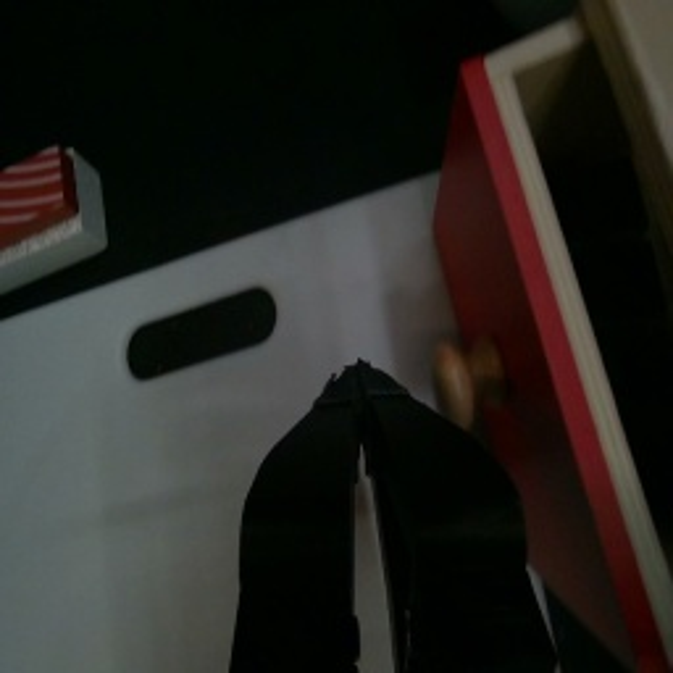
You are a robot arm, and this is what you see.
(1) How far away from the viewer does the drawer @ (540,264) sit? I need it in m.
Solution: Roughly 0.105 m.
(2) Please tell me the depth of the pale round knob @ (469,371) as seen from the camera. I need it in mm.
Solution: Roughly 148 mm.
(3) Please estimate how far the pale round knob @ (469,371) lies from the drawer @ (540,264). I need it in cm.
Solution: Roughly 4.9 cm.
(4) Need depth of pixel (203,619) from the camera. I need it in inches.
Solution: Roughly 7.6 in.
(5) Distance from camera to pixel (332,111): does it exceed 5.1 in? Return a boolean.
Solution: True
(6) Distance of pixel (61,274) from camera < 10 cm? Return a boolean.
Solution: False
